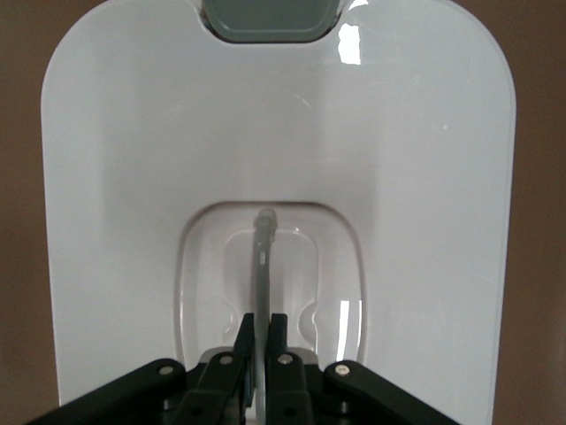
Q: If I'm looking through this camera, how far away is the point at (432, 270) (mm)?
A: 162 millimeters
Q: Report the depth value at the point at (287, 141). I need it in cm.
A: 15.8 centimeters
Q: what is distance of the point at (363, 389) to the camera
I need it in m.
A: 0.101 meters
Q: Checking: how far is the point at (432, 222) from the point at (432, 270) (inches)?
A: 0.9 inches
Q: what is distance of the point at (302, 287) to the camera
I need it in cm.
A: 16.9 centimeters
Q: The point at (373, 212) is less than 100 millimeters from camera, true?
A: nope
